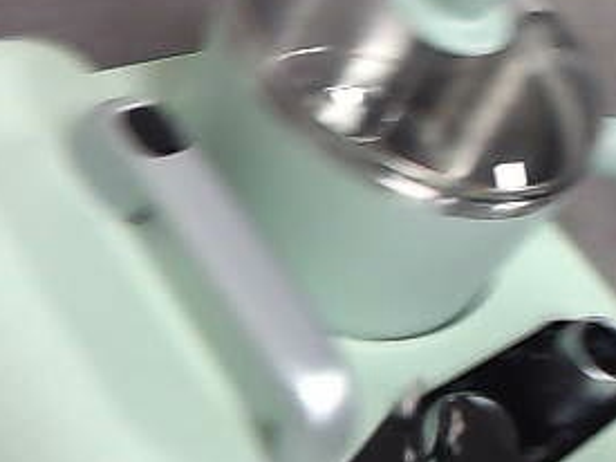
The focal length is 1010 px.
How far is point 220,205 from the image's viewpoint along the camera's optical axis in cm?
32.5

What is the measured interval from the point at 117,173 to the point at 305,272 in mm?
80

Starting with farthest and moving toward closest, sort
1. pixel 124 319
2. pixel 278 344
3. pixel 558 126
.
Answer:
pixel 558 126 > pixel 124 319 > pixel 278 344

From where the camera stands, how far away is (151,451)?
308 millimetres

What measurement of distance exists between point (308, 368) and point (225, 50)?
12.7cm

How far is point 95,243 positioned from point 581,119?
0.188 metres

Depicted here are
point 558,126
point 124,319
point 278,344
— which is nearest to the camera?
point 278,344

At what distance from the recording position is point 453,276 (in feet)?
1.252

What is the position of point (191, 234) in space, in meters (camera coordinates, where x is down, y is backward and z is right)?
(0.001, -0.319, -0.035)

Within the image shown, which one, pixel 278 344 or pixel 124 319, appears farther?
pixel 124 319

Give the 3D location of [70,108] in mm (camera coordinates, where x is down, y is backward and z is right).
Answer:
(-45, -382, -85)

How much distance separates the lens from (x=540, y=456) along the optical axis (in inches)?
15.46

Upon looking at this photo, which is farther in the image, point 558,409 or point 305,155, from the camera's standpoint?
point 558,409

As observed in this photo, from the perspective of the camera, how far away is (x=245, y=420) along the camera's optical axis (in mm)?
323

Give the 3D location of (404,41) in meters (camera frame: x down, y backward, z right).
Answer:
(-0.072, -0.384, 0.036)

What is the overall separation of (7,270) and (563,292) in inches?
9.59

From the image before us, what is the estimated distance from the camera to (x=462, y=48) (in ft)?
1.175

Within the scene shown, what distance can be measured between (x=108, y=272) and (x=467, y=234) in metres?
0.121

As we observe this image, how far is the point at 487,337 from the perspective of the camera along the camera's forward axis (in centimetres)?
42.4

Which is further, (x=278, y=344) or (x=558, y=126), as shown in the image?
(x=558, y=126)

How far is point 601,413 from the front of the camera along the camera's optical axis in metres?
0.415

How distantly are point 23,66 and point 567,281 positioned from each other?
0.250m

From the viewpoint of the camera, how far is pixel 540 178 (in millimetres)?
366
